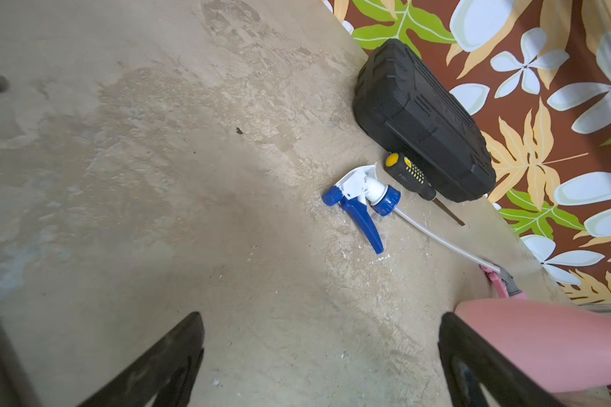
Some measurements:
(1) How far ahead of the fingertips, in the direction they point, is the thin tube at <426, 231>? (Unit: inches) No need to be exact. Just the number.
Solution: 8
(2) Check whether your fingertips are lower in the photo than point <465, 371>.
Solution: no
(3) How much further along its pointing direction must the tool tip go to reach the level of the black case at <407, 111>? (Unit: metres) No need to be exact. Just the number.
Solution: 0.22
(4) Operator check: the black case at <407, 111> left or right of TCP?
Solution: right
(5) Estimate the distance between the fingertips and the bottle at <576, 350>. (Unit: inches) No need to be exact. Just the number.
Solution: 10
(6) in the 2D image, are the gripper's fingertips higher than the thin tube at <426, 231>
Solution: no
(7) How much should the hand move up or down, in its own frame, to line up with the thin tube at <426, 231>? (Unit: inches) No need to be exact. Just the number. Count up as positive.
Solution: -4
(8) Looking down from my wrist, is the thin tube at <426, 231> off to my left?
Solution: no
